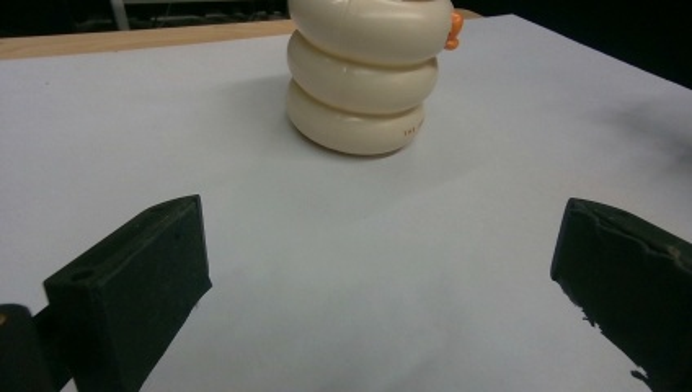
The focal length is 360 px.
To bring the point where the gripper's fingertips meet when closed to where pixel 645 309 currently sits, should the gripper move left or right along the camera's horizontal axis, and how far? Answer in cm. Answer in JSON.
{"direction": "right", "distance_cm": 4.5}

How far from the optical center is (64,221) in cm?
17.5

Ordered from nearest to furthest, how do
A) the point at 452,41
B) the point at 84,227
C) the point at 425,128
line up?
the point at 84,227 < the point at 452,41 < the point at 425,128

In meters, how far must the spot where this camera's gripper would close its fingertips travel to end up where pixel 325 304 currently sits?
0.069

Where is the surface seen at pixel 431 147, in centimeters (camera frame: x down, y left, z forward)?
(-3.7, -6.5, 27.2)

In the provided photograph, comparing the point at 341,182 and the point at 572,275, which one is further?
the point at 341,182

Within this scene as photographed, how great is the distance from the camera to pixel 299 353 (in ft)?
0.480

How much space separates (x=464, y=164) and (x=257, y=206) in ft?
0.506

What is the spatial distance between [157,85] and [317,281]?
213 mm

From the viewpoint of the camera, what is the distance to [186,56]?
32.0cm

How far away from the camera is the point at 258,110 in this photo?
0.273m

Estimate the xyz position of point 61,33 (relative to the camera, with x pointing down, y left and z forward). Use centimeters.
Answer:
(-60.0, 105.0, 129.6)

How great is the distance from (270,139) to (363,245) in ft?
0.349

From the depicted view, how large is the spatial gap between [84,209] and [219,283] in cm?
8.6

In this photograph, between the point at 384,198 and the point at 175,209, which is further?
the point at 384,198

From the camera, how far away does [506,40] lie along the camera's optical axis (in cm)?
49.4

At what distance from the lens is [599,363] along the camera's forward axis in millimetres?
163

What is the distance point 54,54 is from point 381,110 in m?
0.321

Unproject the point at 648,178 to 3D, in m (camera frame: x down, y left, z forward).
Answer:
(-0.014, -0.247, 0.287)

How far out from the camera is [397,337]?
0.517 ft

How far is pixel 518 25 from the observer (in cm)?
55.7

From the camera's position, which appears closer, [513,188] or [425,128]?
[513,188]

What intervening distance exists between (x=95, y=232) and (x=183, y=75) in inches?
6.68

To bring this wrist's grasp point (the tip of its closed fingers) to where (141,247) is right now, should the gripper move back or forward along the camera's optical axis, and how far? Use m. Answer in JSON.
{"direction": "back", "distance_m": 0.048}

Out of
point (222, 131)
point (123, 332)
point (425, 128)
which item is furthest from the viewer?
point (425, 128)

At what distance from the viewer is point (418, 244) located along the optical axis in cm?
19.9

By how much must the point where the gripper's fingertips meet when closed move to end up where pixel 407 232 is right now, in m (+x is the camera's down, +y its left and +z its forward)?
(0.013, -0.025, 0.090)
